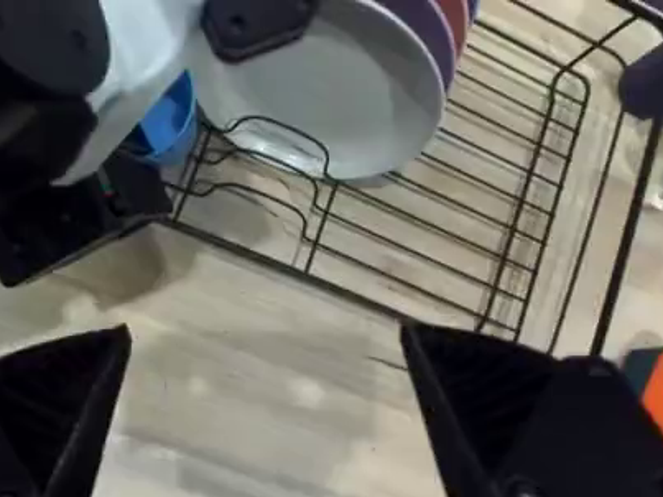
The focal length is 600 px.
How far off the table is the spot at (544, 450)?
0.379 metres.
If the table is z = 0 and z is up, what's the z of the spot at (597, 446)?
0.381 metres.
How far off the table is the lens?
0.467 metres.
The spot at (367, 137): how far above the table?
0.056 metres.
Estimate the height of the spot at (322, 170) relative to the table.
0.016 metres.
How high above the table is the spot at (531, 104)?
0.000 metres.
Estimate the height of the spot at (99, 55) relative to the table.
0.313 metres.
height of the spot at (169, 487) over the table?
0.000 metres.
